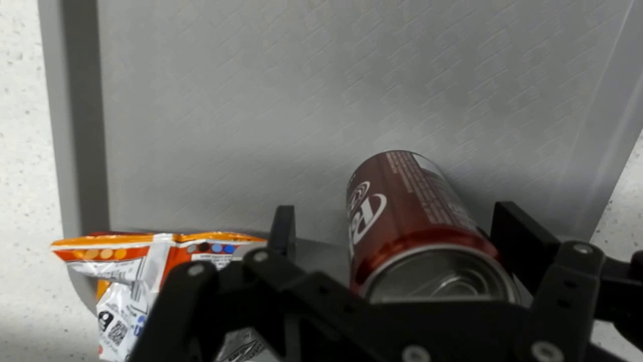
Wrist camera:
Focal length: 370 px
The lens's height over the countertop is 20.7 cm.
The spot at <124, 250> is 4.9 cm above the countertop.
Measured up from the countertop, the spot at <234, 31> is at 0.0 cm.
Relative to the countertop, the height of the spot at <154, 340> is 14.7 cm.
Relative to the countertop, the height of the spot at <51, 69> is 1.8 cm.
